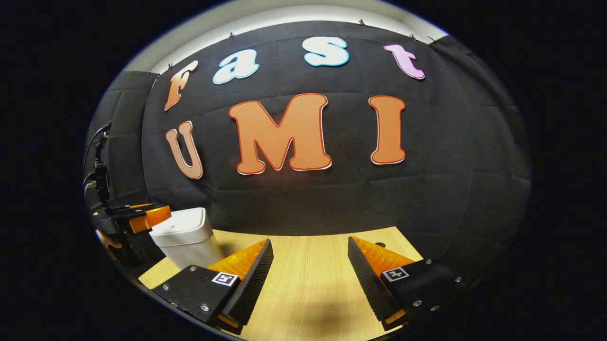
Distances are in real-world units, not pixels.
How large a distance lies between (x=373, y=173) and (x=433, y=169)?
0.344 m

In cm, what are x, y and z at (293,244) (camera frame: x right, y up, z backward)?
(-4.9, -34.3, -59.8)

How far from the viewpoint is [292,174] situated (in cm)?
54.3

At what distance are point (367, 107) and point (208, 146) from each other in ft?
2.124

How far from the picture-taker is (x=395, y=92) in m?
0.448

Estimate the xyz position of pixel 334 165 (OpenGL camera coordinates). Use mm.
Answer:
(107, 40, -532)

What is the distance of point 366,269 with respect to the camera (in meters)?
0.081

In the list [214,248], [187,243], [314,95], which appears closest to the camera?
[187,243]

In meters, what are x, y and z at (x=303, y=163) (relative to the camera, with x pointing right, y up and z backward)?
(-0.003, 0.047, -0.527)

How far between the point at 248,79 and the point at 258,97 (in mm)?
113

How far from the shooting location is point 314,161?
52.4 cm

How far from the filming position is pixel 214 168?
1.828 ft

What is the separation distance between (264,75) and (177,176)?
25.40 inches

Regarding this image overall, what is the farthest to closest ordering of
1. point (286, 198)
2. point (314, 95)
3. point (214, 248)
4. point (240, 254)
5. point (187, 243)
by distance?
point (286, 198) > point (314, 95) > point (214, 248) > point (187, 243) > point (240, 254)

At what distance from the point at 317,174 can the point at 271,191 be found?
18.5 centimetres

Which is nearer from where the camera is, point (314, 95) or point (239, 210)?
point (314, 95)

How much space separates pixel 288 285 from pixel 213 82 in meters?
0.928

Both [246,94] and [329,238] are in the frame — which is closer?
[246,94]

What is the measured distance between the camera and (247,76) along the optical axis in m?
0.445

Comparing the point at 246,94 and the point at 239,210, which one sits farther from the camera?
the point at 239,210

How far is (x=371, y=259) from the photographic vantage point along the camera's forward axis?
9.1cm

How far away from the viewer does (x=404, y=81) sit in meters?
0.427

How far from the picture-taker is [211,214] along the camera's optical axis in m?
0.626
